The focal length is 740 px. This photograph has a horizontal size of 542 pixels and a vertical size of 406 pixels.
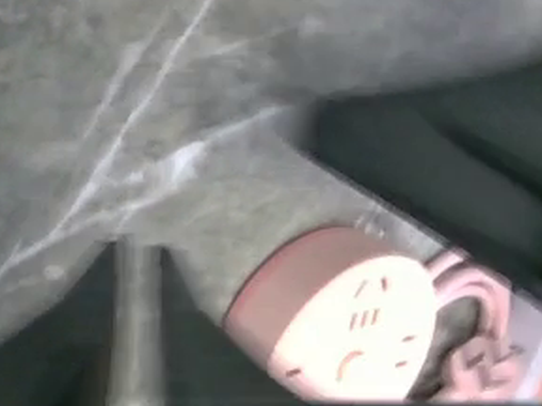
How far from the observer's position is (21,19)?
0.192 m

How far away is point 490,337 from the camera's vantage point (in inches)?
16.39

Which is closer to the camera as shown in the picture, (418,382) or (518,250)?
(518,250)

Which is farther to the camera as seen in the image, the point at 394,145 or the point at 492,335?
the point at 492,335

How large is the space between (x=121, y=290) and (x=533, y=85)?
113 millimetres

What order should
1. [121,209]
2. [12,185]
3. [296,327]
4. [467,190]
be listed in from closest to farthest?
[467,190]
[12,185]
[121,209]
[296,327]

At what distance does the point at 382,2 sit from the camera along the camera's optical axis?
11.10 inches

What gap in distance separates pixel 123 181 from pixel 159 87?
3.3 centimetres

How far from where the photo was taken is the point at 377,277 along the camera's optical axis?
29.6 centimetres

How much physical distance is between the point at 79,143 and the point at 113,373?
14.3cm

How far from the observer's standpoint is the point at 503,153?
0.587 ft

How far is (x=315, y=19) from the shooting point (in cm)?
26.2

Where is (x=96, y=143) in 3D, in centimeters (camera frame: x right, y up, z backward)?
(-5.4, 1.8, -22.3)

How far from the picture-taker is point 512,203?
182 millimetres

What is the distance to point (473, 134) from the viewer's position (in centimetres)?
18.0

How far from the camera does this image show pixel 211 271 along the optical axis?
0.908ft

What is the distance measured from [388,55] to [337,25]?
1.29 inches

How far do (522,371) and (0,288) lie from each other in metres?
0.298

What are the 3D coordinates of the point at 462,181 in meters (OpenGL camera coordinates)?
(0.045, 0.005, -0.182)

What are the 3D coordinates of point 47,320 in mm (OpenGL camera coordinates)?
(-31, -16, -99)

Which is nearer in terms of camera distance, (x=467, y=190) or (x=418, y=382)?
(x=467, y=190)

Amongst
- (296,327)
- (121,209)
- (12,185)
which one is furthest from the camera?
(296,327)

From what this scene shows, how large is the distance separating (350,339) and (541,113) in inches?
5.76
